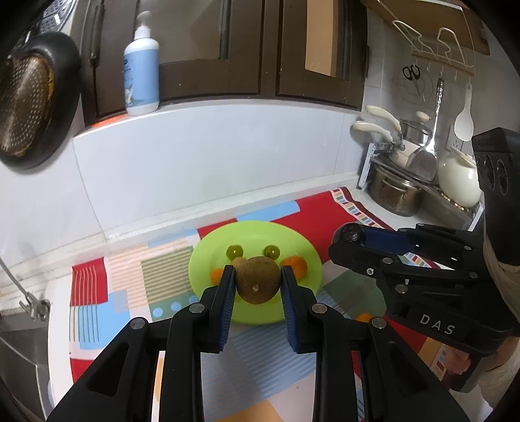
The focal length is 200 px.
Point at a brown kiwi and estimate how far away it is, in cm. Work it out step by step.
Location: (258, 279)
Endpoints: (255, 256), (258, 304)
Apparent size = sqrt((258 - 255)^2 + (304 - 256)^2) = 48 px
Actual size ≈ 2.7 cm
Distance from the camera = focal length * actual size / apparent size = 200 * 2.7 / 48 = 11.2 cm
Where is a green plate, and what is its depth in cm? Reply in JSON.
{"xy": [208, 250], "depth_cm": 33.6}
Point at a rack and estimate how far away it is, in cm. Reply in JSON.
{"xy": [419, 182], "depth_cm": 39.8}
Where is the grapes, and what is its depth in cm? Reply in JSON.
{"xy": [235, 251], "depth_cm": 32.4}
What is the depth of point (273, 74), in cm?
35.0
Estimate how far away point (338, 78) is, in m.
0.436
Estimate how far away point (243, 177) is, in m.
0.395
